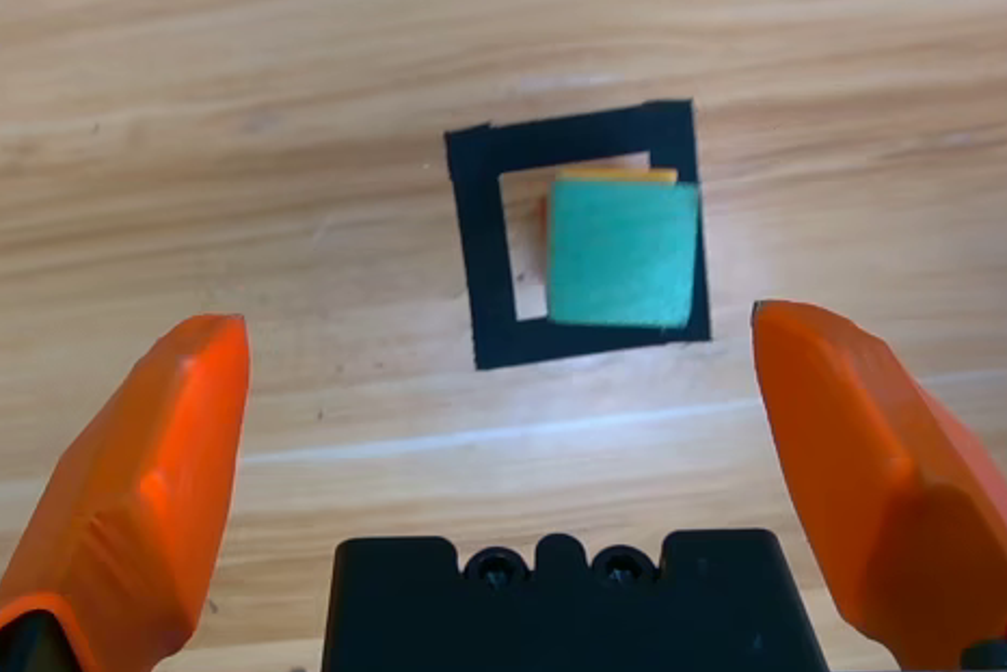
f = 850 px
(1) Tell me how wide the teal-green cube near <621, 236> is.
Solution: 1.8 in
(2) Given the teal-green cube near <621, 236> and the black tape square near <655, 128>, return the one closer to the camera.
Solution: the teal-green cube
